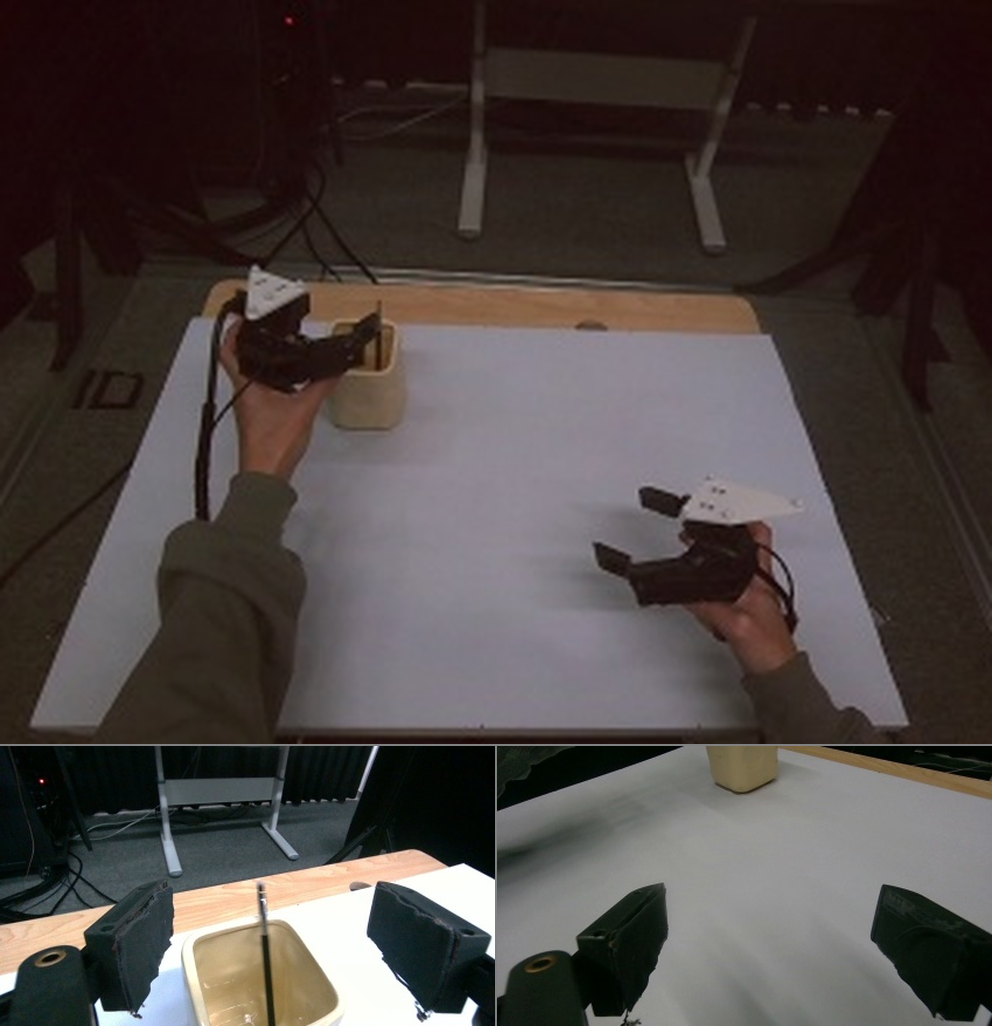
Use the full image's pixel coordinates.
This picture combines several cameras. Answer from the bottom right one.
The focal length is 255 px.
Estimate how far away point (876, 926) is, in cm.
9.0
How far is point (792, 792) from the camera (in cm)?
35.5
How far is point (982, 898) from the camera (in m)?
0.198
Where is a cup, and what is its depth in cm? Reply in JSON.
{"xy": [742, 766], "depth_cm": 33.5}
